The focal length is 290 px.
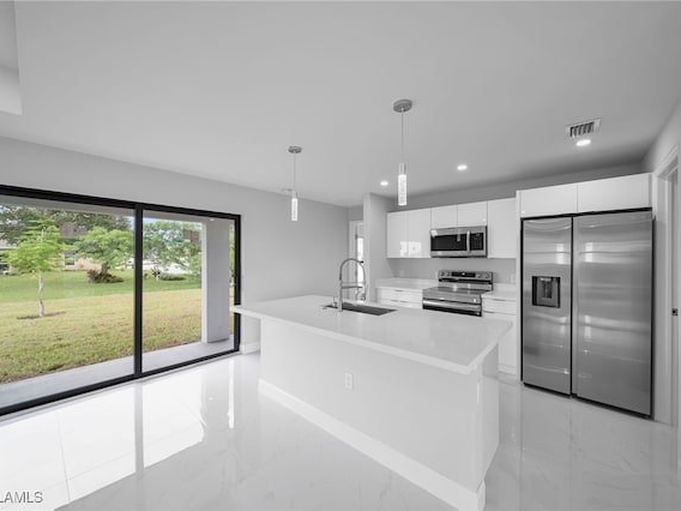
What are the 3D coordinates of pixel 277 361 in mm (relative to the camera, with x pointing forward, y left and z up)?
(2925, 625, -1055)

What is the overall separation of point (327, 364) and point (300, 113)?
77.1 inches

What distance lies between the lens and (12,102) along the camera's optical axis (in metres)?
2.07

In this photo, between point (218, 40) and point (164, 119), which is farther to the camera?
point (164, 119)

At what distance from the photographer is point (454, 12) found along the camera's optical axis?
47.9 inches

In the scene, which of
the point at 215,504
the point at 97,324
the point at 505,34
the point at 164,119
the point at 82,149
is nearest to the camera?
the point at 505,34

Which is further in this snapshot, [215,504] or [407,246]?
[407,246]

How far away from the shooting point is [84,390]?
9.81 feet

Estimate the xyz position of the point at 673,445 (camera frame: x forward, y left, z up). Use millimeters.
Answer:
(2164, -2477, -1414)

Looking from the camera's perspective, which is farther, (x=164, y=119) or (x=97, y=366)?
(x=97, y=366)

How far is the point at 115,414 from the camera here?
2654 mm

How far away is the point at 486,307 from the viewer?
363 centimetres

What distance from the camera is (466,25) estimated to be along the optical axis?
1291 mm

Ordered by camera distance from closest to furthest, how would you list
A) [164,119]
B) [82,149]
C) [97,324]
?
[164,119] < [82,149] < [97,324]

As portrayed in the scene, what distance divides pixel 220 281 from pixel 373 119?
3555 mm

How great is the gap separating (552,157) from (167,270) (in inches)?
184

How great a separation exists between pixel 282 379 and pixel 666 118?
3772 mm

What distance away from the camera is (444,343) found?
5.30 ft

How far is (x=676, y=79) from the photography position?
1681 millimetres

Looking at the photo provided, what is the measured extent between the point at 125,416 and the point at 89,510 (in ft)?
3.52

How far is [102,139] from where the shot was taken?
2610mm

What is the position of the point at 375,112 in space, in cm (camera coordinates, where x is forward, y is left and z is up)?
(207, -25, 101)

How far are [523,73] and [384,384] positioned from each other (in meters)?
2.09
